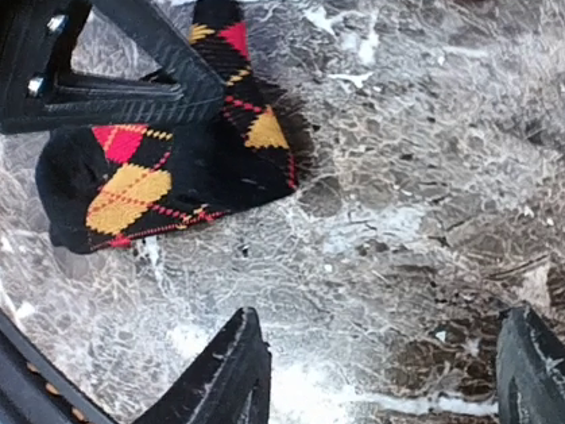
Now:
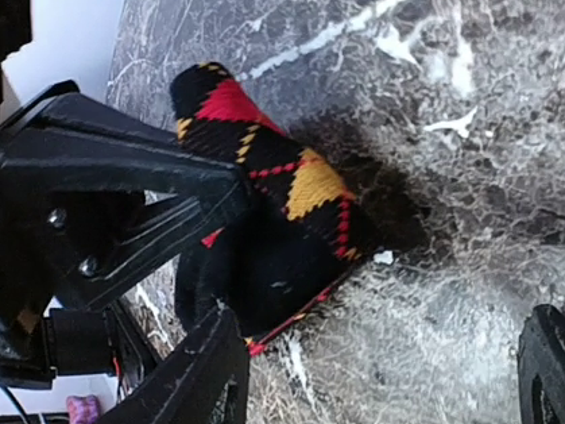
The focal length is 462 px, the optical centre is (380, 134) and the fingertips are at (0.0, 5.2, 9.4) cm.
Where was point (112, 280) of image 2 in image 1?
[49, 111]
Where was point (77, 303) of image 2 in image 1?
out of view
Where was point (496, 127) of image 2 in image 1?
[383, 86]
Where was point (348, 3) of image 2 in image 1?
out of view
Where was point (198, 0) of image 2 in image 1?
out of view
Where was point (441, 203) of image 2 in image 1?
[330, 124]
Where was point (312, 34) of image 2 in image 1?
out of view
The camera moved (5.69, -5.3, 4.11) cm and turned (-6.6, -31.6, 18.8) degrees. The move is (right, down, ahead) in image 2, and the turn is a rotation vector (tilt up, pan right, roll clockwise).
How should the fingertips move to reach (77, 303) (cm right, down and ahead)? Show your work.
Match in image 1: out of view, so can't triangulate
Estimated depth ≈ 13.0 cm
Right of the camera ≈ -10.6 cm
Down from the camera ≈ 5.9 cm
From the fingertips = (right, down, depth) − fingertips = (-10.6, 5.9, 13.0) − (0.0, 5.2, 9.4) = (-10.6, 0.7, 3.6) cm
Between the fingers? no
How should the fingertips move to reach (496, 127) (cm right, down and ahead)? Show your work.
Match in image 1: (383, 86)
Lens distortion: small
Corrected for the turn = (383, 86) rotated by (6.6, 31.6, -18.8) degrees = (636, -28)
Parallax in y = -28 − 127 = -155 px
Pixels from centre = -28 − 134 = -162 px
Depth = (focal length × move down − pixels from centre × move ahead) ÷ parallax = (462 × (-5.3) − (-162) × 4.11) ÷ (-155) = (-2448.6 − (-665.82)) ÷ (-155) = -1782.78 ÷ (-155) = 11.5 cm
Right of the camera = (x − centre x) × depth ÷ focal length = (496 − 380) × 11.5 ÷ 462 = 2.9 cm
Down from the camera = (y − centre y) × depth ÷ focal length = (127 − 134) × 11.5 ÷ 462 = -0.2 cm
From the fingertips = (right, down, depth) − fingertips = (2.9, -0.2, 11.5) − (0.0, 5.2, 9.4) = (2.9, -5.4, 2.1) cm
Between the fingers? no
